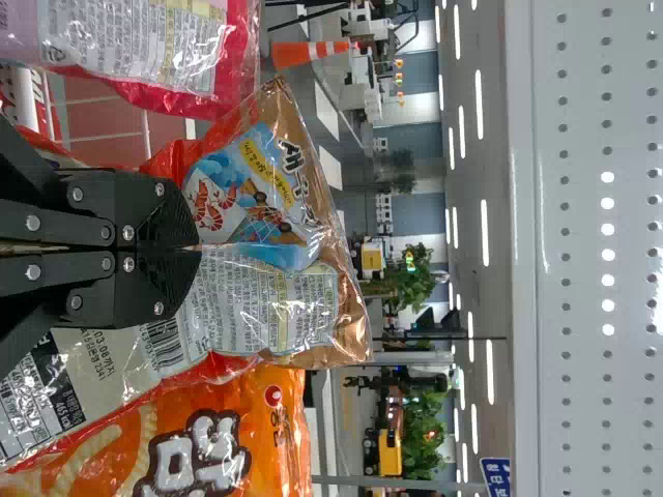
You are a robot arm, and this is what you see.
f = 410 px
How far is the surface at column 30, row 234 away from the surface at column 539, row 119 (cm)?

My estimate is 25.9 cm.

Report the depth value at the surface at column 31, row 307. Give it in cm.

Close to 10.6 cm.

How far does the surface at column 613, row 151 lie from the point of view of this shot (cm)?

I'd estimate 24.3 cm.

